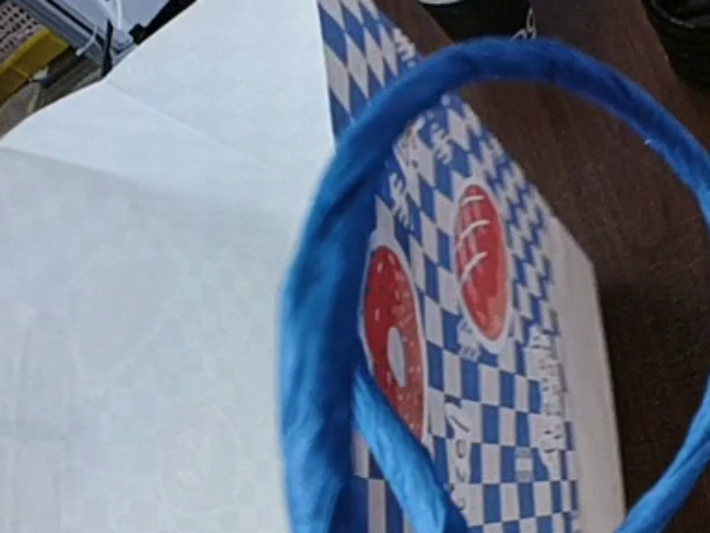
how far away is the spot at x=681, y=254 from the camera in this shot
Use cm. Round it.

The spot at x=681, y=254 lies at roughly 35 centimeters from the camera.

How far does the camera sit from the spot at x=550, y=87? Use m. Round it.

The distance between the lens and the spot at x=550, y=87 is 0.44 meters.

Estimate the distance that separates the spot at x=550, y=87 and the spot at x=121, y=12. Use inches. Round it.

The spot at x=121, y=12 lies at a distance from the spot at x=550, y=87 of about 13 inches.

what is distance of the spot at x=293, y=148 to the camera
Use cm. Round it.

The z-distance from the camera to the spot at x=293, y=148 is 25 centimeters.

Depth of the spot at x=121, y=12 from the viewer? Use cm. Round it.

The camera is separated from the spot at x=121, y=12 by 46 centimeters.

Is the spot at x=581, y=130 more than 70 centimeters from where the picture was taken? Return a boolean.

False

